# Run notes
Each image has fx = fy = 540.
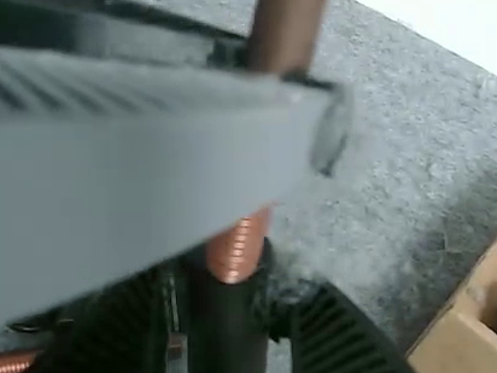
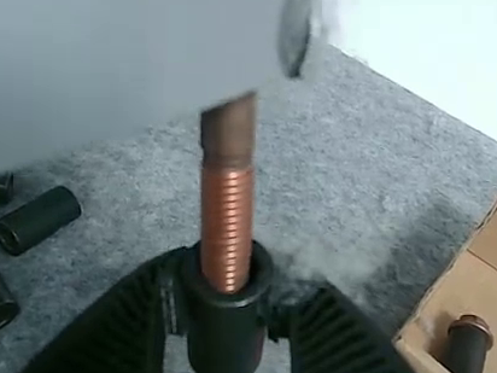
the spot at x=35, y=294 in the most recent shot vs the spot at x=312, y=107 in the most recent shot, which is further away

the spot at x=312, y=107 in the most recent shot

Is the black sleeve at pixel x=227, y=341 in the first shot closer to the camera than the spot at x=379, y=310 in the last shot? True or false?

true

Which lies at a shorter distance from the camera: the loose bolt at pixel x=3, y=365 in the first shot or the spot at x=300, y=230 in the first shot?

the loose bolt at pixel x=3, y=365 in the first shot

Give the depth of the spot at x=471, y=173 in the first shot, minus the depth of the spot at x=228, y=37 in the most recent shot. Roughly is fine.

0.27 m

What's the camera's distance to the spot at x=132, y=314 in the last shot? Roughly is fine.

0.10 m

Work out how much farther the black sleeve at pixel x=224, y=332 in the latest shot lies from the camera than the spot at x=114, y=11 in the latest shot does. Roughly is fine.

0.05 m

